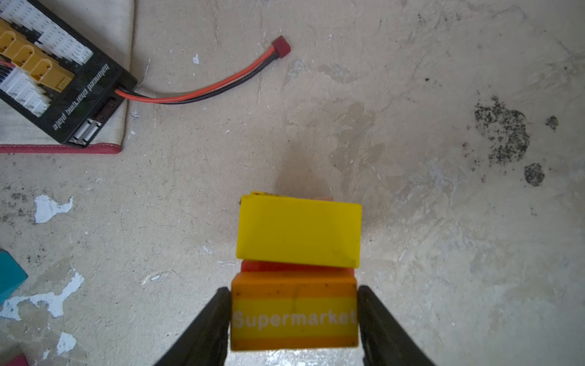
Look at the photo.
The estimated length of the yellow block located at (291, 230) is 57 mm.
